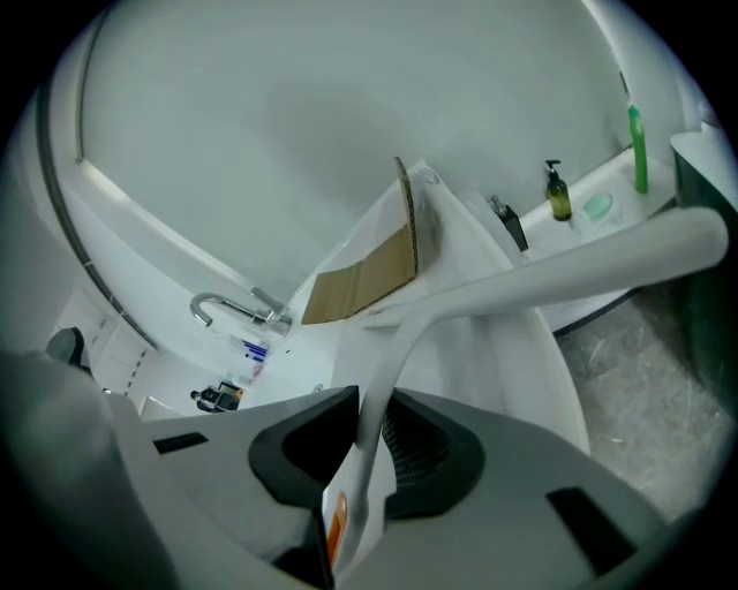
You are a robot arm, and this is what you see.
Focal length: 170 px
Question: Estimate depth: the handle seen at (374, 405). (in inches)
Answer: 3.5 in.

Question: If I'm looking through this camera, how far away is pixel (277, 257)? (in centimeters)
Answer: That's 58.5 cm.

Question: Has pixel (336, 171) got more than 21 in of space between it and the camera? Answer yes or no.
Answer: no

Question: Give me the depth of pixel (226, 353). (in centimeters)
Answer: The depth is 88.4 cm.

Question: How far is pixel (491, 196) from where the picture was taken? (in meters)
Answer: Roughly 0.372 m.

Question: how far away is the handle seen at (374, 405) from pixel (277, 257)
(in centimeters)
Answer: That's roughly 63.6 cm.

